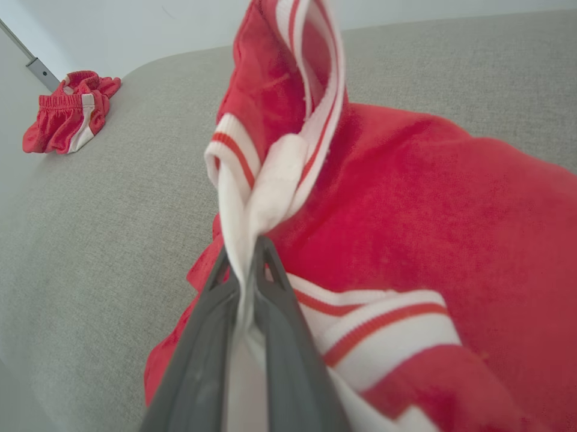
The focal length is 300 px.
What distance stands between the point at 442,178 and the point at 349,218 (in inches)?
1.81

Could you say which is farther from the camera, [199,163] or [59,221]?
[59,221]

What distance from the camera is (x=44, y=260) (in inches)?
10.48

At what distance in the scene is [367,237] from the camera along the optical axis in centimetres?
14.4

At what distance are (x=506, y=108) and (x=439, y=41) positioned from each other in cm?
9.6

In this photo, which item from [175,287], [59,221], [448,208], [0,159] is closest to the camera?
[448,208]

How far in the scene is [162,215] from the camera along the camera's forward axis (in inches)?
9.00

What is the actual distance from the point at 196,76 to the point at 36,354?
0.34 meters

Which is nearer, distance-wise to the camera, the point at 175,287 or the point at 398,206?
the point at 398,206

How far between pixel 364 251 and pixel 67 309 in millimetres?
239

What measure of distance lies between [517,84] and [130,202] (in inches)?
11.50

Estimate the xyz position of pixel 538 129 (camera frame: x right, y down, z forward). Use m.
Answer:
(0.130, -0.045, 0.165)

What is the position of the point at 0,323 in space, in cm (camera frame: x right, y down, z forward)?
(-28.1, 10.4, 24.7)

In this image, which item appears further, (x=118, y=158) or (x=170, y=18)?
(x=170, y=18)

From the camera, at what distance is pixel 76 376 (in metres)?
0.18

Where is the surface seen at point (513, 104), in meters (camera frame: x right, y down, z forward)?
(0.127, -0.063, 0.180)

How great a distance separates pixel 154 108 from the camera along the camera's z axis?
35.2 centimetres

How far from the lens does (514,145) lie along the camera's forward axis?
16.3cm

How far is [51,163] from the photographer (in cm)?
38.8

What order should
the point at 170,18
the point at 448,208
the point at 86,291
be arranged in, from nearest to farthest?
the point at 448,208, the point at 86,291, the point at 170,18

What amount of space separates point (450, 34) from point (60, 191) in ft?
1.37

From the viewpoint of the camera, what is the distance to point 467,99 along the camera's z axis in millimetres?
193

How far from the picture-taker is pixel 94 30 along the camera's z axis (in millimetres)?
741
